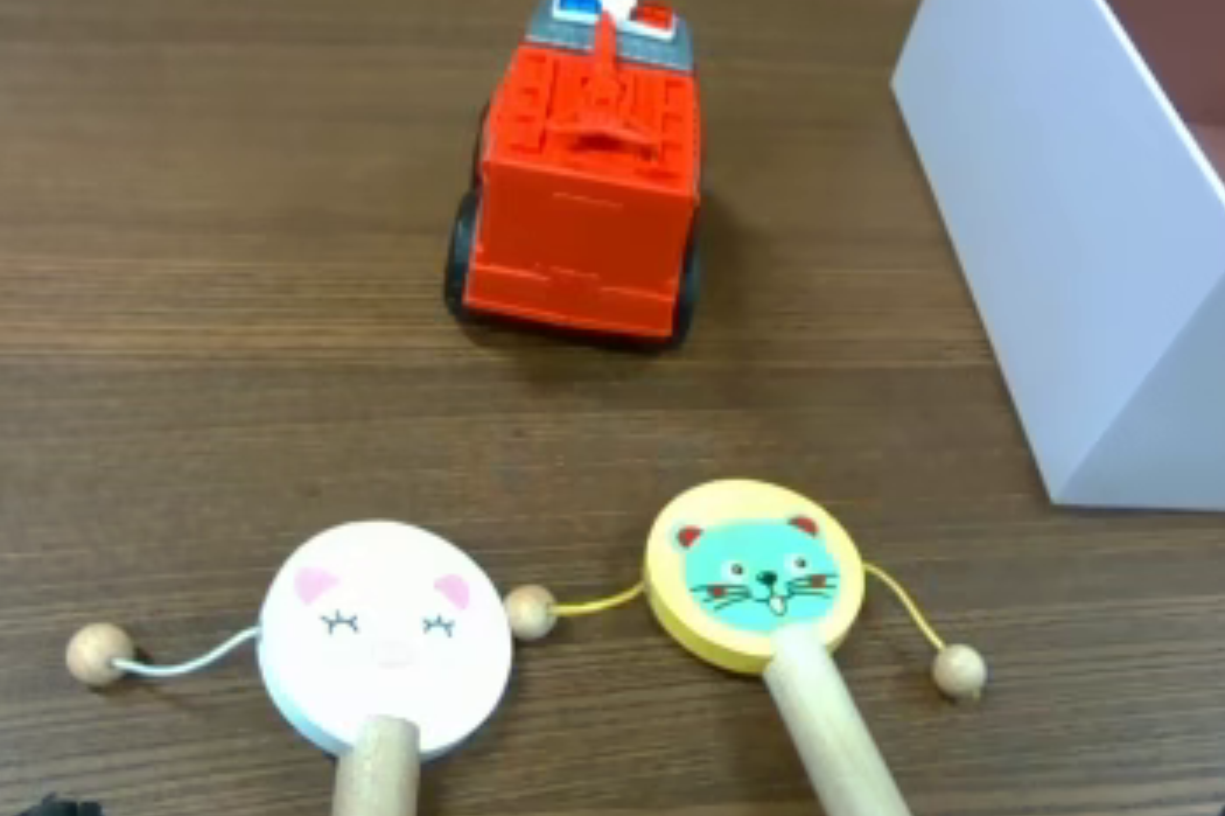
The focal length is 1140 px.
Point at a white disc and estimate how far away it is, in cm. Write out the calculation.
Location: (383, 611)
Edge pixels: (260, 640), (509, 640)
Apparent size = 509 − 260 = 249 px
Physical size ≈ 4.8 cm
Depth = focal length × physical size ÷ apparent size = 1140 × 4.8 ÷ 249 = 22.0 cm
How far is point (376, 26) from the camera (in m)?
0.377
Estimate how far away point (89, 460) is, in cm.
25.2
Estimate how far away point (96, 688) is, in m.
0.220
